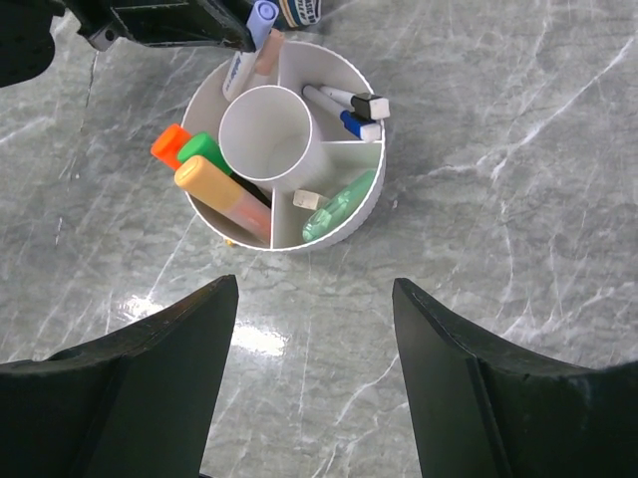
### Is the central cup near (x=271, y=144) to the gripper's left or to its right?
Left.

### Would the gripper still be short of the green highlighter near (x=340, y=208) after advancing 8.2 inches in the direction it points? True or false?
False.

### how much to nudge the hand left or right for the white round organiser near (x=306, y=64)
11 millimetres left.

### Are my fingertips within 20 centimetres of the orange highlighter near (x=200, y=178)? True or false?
True.

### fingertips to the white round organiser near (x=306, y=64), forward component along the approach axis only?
About 200 millimetres.

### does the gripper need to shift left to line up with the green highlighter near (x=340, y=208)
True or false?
False.

